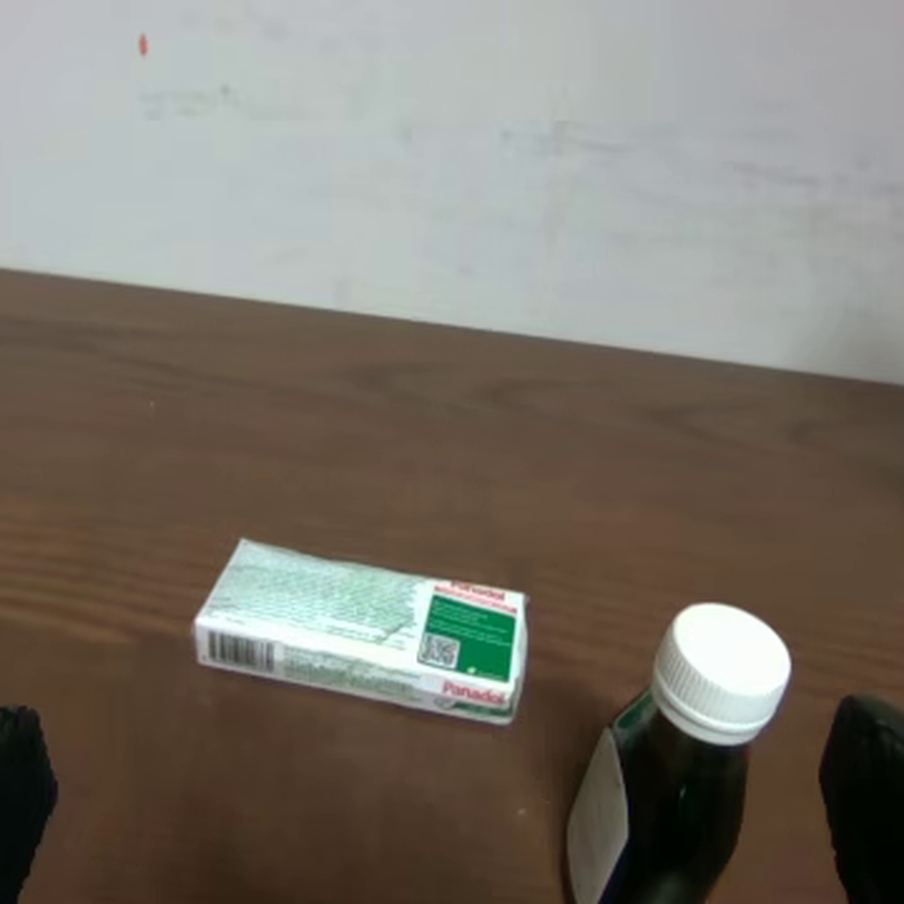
Suppose the white cap located at (721, 674) gets bumped rightward in the photo. Does that move it toward the centre?
A. no B. yes
A
Which way should the camera turn, left or right, for the white cap located at (721, 674) to still be visible after whatever is at the centre of the current view has left the frame?
A. left B. right
B
